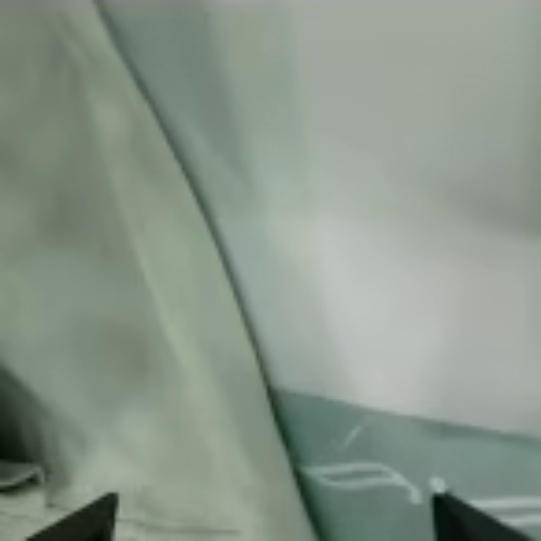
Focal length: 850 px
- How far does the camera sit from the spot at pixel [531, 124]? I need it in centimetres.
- 14.7 centimetres.
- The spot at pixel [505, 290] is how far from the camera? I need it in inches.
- 6.4 inches.
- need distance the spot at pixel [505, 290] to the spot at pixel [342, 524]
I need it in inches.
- 3.2 inches.
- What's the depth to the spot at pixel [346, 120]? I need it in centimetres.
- 16.4 centimetres.
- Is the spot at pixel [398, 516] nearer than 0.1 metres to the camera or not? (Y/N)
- N.
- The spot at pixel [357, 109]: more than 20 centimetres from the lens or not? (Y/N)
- N.
